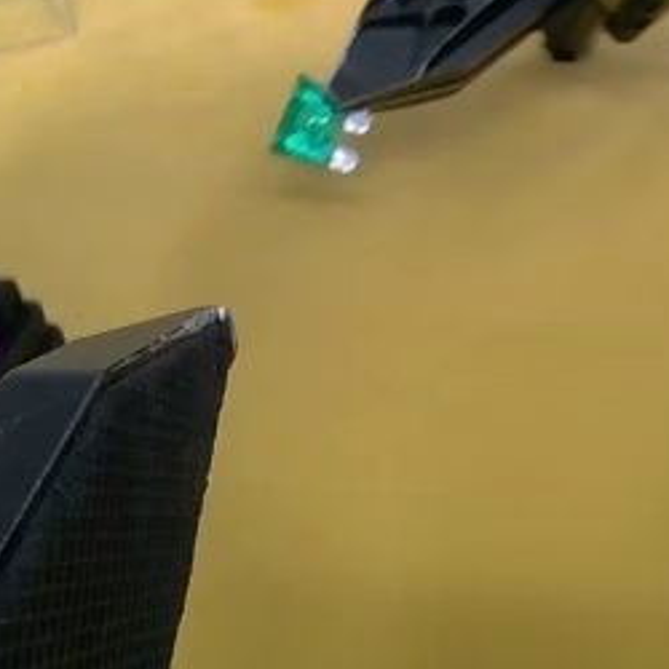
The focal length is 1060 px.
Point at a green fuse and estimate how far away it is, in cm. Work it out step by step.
Position in the image: (309, 124)
Opposite edges: (310, 164), (333, 101)
Span in the image = √((333 − 310)² + (164 − 101)²) = 67 px
Real span ≈ 1.5 cm
Depth = focal length × real span / span in the image = 1060 × 1.5 / 67 = 23.7 cm
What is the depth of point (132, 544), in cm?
7.7
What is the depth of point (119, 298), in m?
0.224
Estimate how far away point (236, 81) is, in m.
0.298
